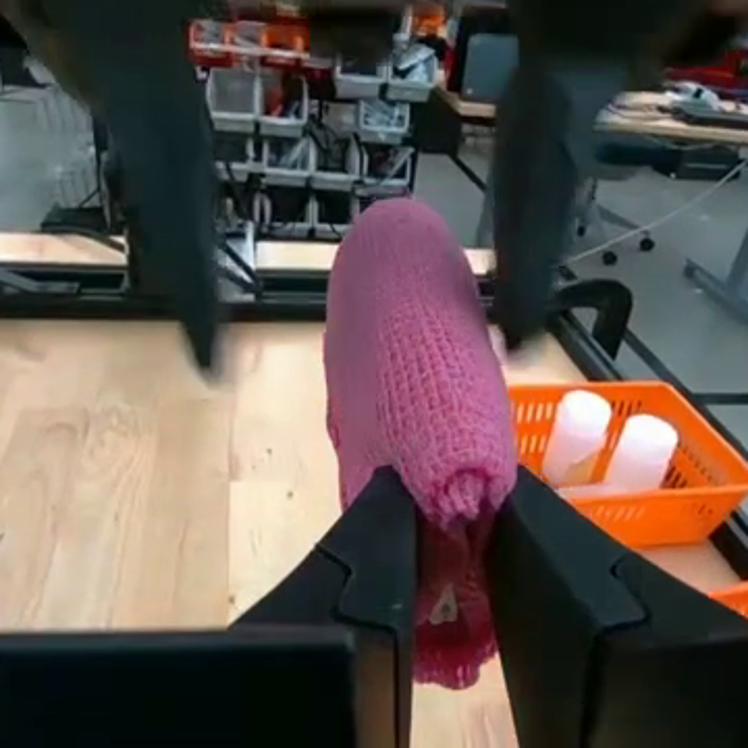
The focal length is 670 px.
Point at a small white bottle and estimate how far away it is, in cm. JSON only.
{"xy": [576, 443], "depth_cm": 43.1}
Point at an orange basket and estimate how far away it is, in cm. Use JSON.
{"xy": [670, 516], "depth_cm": 39.7}
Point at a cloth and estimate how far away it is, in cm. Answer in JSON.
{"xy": [414, 383], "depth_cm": 10.9}
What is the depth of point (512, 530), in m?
0.084
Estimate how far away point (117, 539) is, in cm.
37.5
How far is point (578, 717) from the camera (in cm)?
6.5
